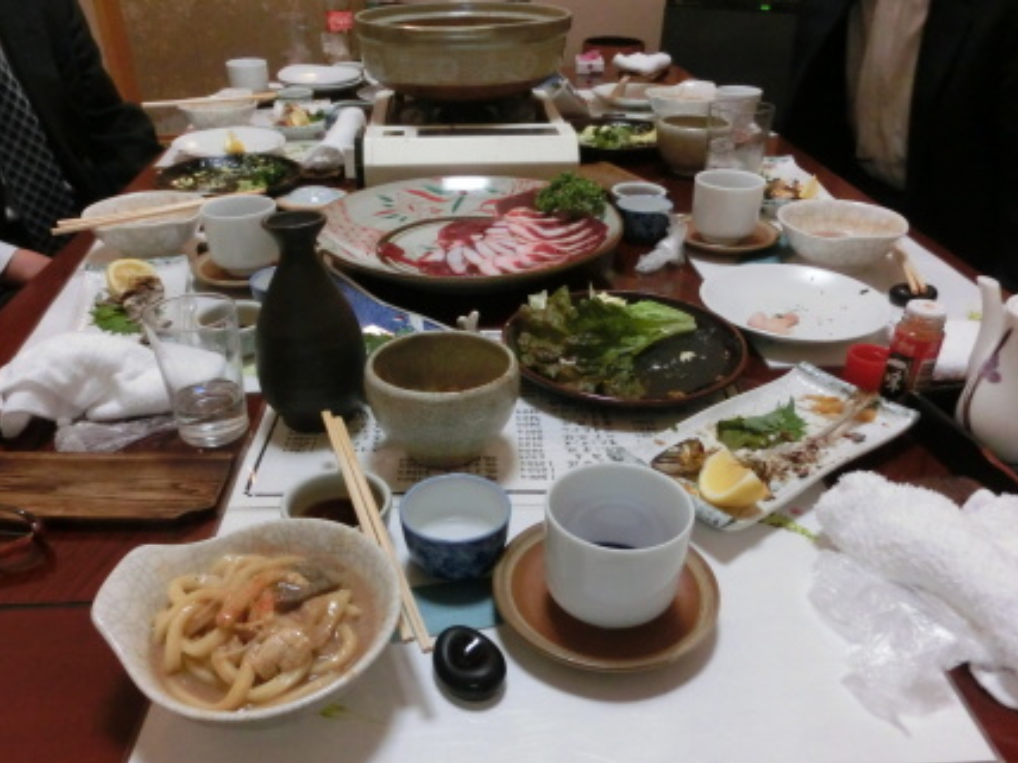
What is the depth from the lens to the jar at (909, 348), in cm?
68.1
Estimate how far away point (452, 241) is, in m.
0.93
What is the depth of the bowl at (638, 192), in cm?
106.5
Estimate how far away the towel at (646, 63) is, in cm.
195.0
